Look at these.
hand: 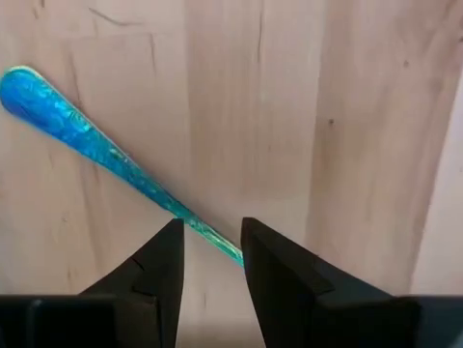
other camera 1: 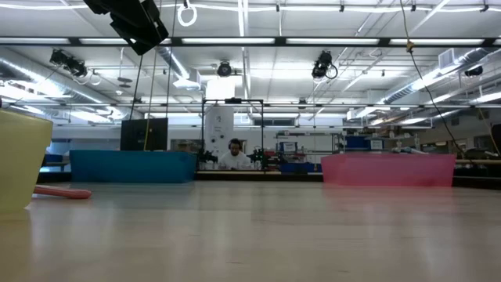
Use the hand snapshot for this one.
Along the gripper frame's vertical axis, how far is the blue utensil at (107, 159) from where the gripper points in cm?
2 up
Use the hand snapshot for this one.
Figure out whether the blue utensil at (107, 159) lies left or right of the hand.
left
